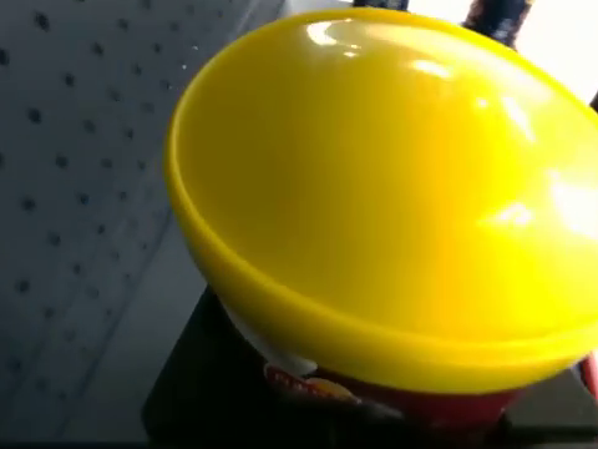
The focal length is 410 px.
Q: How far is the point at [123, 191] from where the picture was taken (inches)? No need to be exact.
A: Approximately 9in.
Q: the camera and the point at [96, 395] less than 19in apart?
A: yes
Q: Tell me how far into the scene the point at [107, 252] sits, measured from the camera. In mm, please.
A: It's roughly 226mm from the lens.
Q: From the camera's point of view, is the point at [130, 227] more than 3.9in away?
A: yes
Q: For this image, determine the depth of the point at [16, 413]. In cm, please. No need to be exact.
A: That's 17cm.
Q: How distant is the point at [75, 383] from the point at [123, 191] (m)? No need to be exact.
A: Approximately 0.10m.
